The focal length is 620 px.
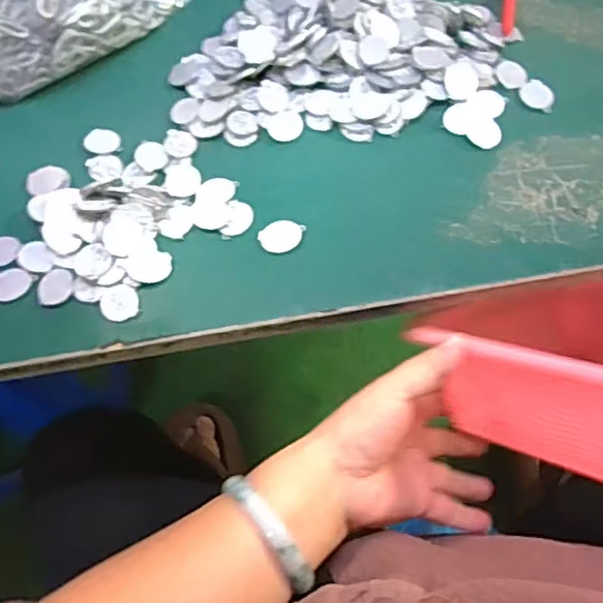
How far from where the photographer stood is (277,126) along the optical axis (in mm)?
437

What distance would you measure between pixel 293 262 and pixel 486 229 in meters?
0.12

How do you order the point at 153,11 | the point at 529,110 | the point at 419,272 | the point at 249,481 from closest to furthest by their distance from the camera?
the point at 249,481 → the point at 419,272 → the point at 529,110 → the point at 153,11

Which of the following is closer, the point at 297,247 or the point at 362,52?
the point at 297,247

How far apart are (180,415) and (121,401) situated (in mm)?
128

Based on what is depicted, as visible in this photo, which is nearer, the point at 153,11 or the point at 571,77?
the point at 571,77

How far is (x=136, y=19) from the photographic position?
480 millimetres

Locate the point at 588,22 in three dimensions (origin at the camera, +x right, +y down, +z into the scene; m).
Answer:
(0.218, -0.213, 0.460)

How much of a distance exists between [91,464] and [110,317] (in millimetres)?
252

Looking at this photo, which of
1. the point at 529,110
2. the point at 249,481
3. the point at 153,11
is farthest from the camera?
the point at 153,11

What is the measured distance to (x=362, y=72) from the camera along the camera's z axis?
441mm

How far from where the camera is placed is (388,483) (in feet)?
1.12

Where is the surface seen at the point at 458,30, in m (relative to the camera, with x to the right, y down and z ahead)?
(0.116, -0.200, 0.452)

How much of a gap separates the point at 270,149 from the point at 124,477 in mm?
344

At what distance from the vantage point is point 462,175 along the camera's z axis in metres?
0.41

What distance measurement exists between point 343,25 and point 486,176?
15.6 cm

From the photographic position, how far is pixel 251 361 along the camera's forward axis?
106.8 centimetres

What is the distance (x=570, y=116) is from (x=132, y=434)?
18.20 inches

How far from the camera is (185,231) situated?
40.3 cm

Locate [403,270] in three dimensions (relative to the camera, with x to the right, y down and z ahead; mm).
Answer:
(64, -19, 380)

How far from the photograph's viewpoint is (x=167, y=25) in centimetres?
49.4

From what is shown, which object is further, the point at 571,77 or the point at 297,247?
the point at 571,77

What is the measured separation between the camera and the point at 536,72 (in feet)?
1.43
